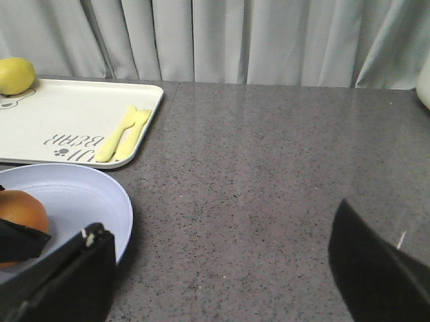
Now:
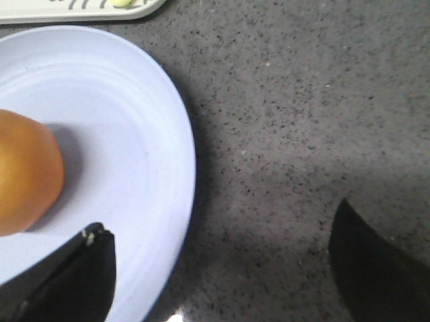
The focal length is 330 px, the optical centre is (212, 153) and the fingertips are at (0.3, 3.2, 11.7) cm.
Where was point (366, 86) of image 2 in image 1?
[231, 210]
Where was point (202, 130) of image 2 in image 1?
[137, 225]
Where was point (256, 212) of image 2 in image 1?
[162, 267]
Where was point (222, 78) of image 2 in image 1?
[154, 201]
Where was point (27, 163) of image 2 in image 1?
[34, 218]
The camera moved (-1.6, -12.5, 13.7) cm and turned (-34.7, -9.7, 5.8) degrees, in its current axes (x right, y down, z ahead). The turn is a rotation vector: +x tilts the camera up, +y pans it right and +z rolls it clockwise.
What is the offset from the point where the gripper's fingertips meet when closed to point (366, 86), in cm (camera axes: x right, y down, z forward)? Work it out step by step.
Match in image 1: (231, 210)
Lens distortion: small
Without the rotation = (231, 210) rotated by (34.7, 9.7, -5.8) degrees = (289, -8)
Disparity in y = -8 - 86 = -94 px
Pixels from centre = -8 - 153 = -161 px
Depth = (focal length · move down - pixels from centre · move ahead) / disparity = (330 · (-12.5) - (-161) · 13.7) / (-94) = (-4125 - (-2205.7)) / (-94) = -1919.3 / (-94) = 20.4 cm
Right of the camera = (x - centre x) · depth / focal length = (366 - 212) · 20.4 / 330 = 9.5 cm
Down from the camera = (y - centre y) · depth / focal length = (86 - 153) · 20.4 / 330 = -4.1 cm
From the fingertips = (right, down, depth) - fingertips = (9.5, -4.1, 20.4) - (0.3, 3.2, 11.7) = (9.2, -7.3, 8.7) cm
Would closing now pinch that exact spot? no
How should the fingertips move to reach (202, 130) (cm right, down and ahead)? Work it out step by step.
Match in image 1: (137, 225)
Lens distortion: small
Without the rotation = (137, 225) rotated by (34.7, 9.7, -5.8) degrees = (191, 22)
Disparity in y = 22 - 130 = -108 px
Pixels from centre = 22 - 153 = -131 px
Depth = (focal length · move down - pixels from centre · move ahead) / disparity = (330 · (-12.5) - (-131) · 13.7) / (-108) = (-4125 - (-1794.7)) / (-108) = -2330.3 / (-108) = 21.6 cm
Right of the camera = (x - centre x) · depth / focal length = (202 - 212) · 21.6 / 330 = -0.7 cm
Down from the camera = (y - centre y) · depth / focal length = (130 - 153) · 21.6 / 330 = -1.5 cm
From the fingertips = (right, down, depth) - fingertips = (-0.7, -1.5, 21.6) - (0.3, 3.2, 11.7) = (-1.0, -4.7, 9.9) cm
Would closing now pinch that exact spot? no
